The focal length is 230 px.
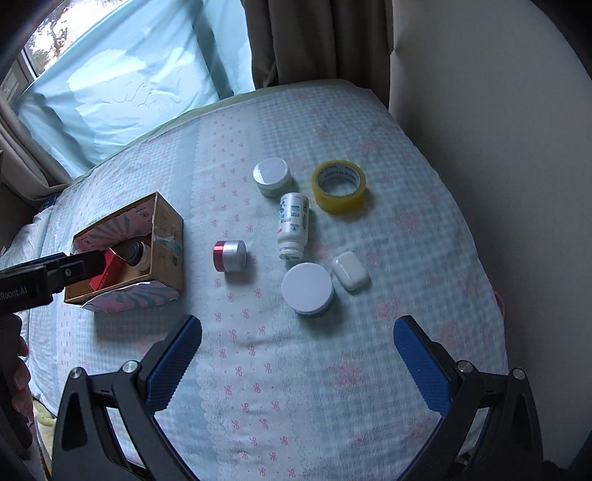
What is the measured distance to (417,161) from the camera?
419 mm

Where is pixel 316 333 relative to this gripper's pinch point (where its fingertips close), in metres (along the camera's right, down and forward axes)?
(0.028, 0.079, 0.186)

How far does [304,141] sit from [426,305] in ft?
1.357

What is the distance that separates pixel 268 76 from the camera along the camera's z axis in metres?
0.624

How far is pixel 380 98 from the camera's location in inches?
26.20

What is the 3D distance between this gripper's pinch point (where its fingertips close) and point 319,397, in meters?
0.221

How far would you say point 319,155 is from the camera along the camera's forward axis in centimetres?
44.7

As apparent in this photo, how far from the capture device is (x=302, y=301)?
29.2 centimetres

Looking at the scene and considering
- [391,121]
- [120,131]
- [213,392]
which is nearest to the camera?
[213,392]

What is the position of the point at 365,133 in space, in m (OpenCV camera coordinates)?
(0.160, -0.283, 0.463)

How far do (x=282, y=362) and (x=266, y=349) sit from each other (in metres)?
0.031

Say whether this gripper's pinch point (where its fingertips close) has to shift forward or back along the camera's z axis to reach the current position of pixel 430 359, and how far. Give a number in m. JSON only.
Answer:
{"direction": "back", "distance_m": 0.057}

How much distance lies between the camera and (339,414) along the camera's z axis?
0.257 m

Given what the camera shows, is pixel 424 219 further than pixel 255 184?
No

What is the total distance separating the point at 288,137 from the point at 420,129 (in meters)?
0.449

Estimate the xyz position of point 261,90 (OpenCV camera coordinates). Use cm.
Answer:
(-12.0, -54.9, 61.6)

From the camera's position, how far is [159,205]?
13.77 inches

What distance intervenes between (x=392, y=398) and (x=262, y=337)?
0.216 meters

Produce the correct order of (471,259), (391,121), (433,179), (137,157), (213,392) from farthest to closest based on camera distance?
(137,157) → (391,121) → (433,179) → (471,259) → (213,392)

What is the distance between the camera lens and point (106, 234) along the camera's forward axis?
15.39 inches

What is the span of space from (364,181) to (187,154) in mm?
464

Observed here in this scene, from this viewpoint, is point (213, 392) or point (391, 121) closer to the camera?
point (213, 392)

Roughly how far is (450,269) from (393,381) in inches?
8.03

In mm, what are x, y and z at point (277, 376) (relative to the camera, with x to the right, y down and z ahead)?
(-27, 178, 295)

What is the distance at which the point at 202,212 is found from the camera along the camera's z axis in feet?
1.429

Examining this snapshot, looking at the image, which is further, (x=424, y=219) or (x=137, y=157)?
(x=137, y=157)

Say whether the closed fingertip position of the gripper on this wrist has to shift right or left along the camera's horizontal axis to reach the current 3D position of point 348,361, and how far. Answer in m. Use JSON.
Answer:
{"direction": "right", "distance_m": 0.072}
